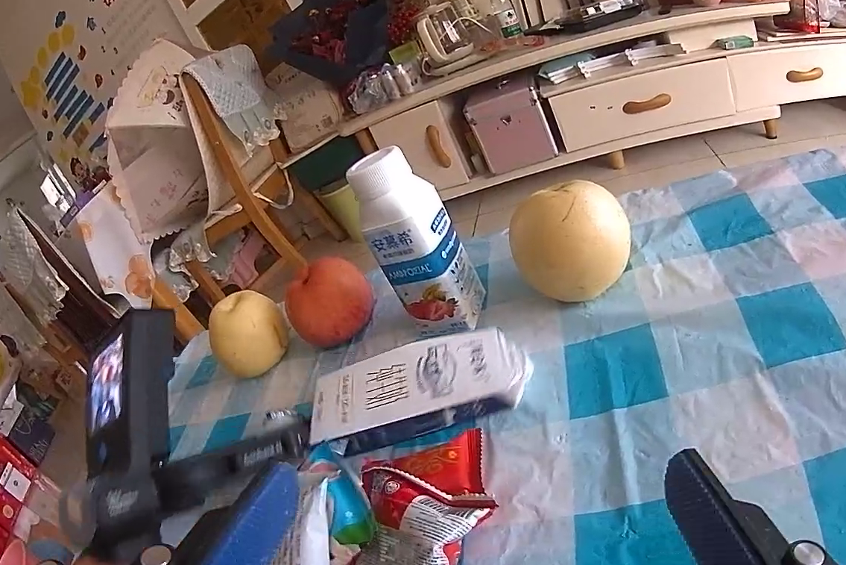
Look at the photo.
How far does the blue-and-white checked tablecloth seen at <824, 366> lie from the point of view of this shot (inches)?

I'd estimate 7.5in.

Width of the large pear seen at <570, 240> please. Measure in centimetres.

I'd estimate 7.8cm.

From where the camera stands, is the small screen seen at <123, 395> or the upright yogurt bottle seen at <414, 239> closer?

The small screen is closer.

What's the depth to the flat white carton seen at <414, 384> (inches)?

The camera is 10.5in from the flat white carton seen at <414, 384>.

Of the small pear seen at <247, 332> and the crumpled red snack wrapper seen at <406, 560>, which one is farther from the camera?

It would be the small pear.

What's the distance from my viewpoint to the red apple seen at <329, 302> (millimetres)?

Approximately 354mm.

